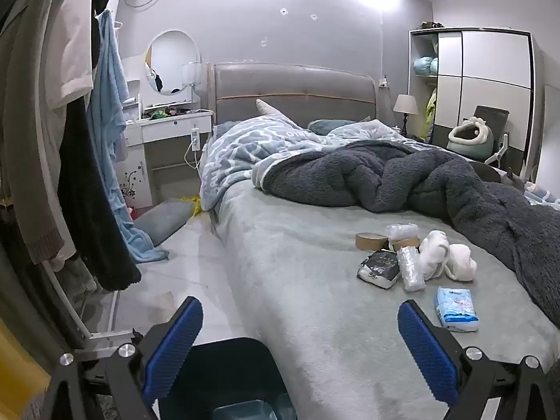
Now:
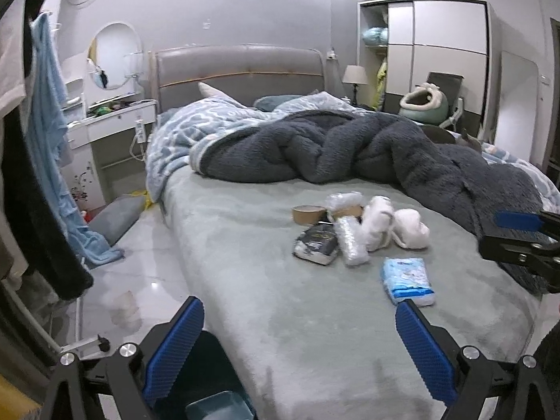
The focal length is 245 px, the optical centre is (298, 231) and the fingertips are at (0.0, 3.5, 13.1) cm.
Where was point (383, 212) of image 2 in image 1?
[440, 245]
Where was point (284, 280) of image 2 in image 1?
[348, 299]
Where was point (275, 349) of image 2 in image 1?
[338, 360]
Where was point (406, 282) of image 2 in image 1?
[456, 309]
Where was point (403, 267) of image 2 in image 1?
[454, 296]
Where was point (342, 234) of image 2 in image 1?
[404, 262]
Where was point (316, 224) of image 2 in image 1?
[378, 251]
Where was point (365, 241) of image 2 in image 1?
[423, 270]
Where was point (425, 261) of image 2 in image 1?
[472, 292]
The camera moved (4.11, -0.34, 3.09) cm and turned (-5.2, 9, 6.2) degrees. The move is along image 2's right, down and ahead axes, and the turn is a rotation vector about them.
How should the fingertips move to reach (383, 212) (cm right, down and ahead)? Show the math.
Same point in image 1: (440, 245)
Lens distortion: too large to triangulate
Depth ≈ 30.4 cm
Right of the camera ≈ 11.0 cm
Down from the camera ≈ -2.4 cm
From the fingertips = (right, down, depth) - fingertips = (11.0, -2.4, 30.4) - (0.0, 3.5, 13.1) = (11.0, -5.9, 17.3) cm
Would the fingertips close on that exact spot? no
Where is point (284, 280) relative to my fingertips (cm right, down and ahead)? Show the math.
Same point in image 1: (348, 299)
Lens distortion: too large to triangulate
Depth ≈ 29.2 cm
Right of the camera ≈ -1.8 cm
Down from the camera ≈ 6.0 cm
From the fingertips = (right, down, depth) - fingertips = (-1.8, 6.0, 29.2) - (0.0, 3.5, 13.1) = (-1.8, 2.5, 16.1) cm
Would the fingertips close on that exact spot? no
